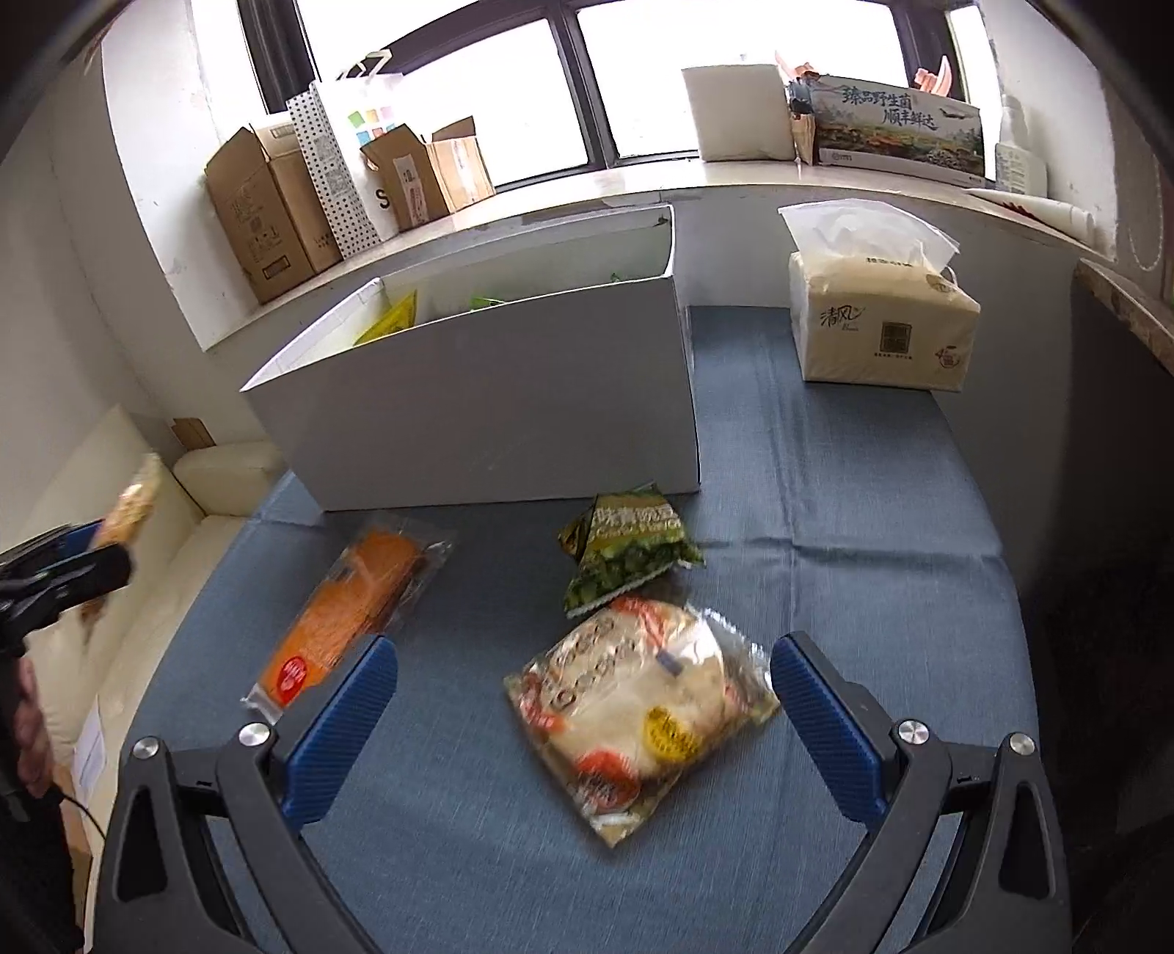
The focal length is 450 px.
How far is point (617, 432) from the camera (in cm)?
21.8
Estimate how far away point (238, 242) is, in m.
0.630
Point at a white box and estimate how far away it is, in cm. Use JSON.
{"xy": [560, 389], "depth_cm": 20.4}
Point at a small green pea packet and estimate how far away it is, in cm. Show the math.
Position in the image: (629, 538)
Edges: (598, 496), (635, 587)
Apparent span = √((635 − 598)² + (587 − 496)²) = 98 px
Physical span ≈ 4.2 cm
Distance = focal length × physical span ÷ apparent span = 450 × 4.2 ÷ 98 = 19.3 cm
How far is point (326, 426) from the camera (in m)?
0.246
